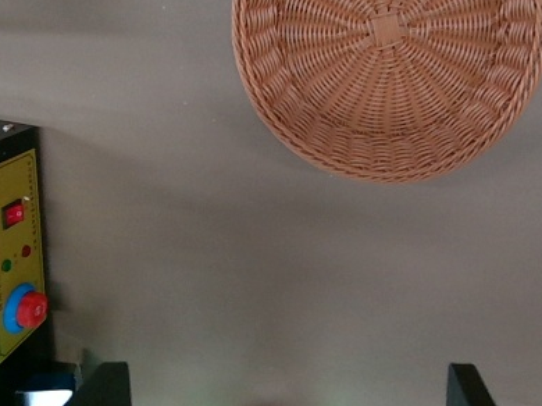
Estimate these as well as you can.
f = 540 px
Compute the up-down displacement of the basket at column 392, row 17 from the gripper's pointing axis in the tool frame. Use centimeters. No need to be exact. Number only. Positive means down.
-17
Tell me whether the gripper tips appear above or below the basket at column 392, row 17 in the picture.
below
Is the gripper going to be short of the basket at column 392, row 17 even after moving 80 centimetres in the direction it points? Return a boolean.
false
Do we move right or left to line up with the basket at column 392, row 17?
right
